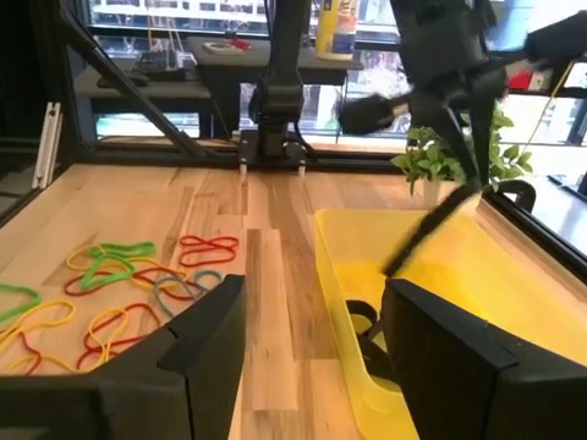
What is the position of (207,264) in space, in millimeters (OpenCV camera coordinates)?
(-101, 52, 458)

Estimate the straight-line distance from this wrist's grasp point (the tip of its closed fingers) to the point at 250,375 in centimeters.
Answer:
24.3

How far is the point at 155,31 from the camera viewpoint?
9.885 feet

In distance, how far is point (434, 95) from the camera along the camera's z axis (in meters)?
0.33

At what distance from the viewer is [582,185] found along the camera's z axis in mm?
2988

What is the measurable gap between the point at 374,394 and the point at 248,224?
1.106 feet

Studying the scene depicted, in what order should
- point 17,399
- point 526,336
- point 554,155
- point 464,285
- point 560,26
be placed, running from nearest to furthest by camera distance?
point 17,399 < point 560,26 < point 526,336 < point 464,285 < point 554,155

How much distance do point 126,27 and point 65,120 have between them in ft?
9.32

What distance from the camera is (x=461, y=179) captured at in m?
0.53

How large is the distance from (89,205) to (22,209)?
0.290 ft

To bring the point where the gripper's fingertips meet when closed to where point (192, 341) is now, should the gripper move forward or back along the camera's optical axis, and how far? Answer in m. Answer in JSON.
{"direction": "back", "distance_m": 0.042}

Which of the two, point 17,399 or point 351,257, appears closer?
point 17,399

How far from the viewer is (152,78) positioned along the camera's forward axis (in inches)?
41.95

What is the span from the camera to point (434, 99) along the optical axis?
33.5 cm

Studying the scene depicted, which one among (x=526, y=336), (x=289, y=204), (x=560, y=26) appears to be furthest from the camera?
(x=289, y=204)

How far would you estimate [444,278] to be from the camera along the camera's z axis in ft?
1.54

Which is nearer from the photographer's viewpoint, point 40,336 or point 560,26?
point 560,26

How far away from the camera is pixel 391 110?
13.97 inches

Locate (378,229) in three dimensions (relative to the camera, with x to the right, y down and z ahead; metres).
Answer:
(0.100, 0.011, 0.472)

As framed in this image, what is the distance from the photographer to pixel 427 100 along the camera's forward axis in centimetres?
33.8

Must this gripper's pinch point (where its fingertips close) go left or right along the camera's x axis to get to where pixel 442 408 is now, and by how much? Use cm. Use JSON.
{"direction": "right", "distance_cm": 2.1}

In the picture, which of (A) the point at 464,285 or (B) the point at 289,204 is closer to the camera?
(A) the point at 464,285

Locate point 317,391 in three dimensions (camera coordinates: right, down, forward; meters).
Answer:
(0.019, 0.137, 0.315)

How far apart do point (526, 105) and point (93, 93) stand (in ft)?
8.40

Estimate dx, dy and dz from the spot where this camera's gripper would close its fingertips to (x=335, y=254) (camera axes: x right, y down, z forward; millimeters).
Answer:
(44, 23, 370)

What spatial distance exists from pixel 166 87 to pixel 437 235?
84.1cm

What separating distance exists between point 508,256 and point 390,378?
18.0 centimetres
